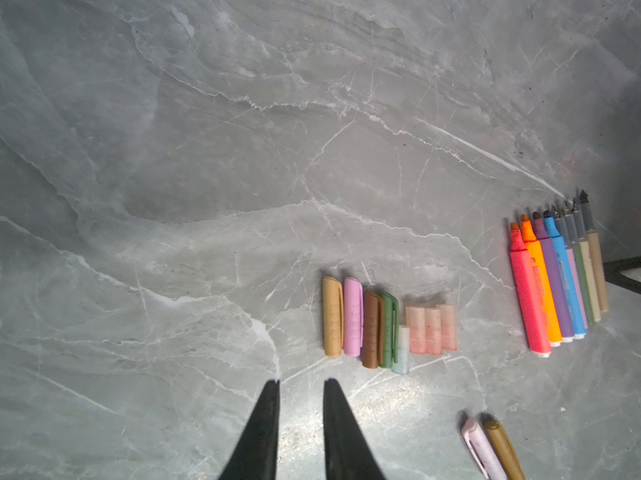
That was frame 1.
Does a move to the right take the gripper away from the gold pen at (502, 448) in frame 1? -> Nope
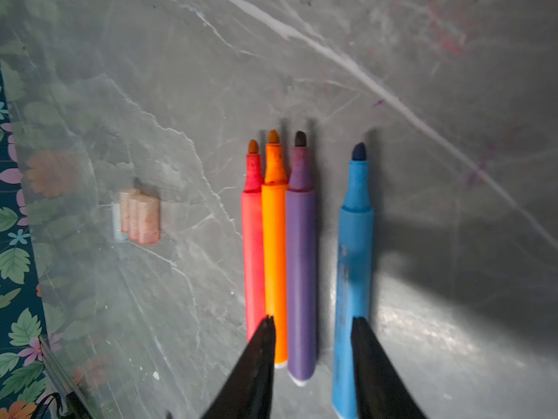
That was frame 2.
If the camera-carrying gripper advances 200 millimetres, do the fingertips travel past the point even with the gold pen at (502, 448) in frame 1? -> Yep
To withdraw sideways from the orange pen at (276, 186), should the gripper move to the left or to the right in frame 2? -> right
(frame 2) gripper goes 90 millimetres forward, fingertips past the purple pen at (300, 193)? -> Yep
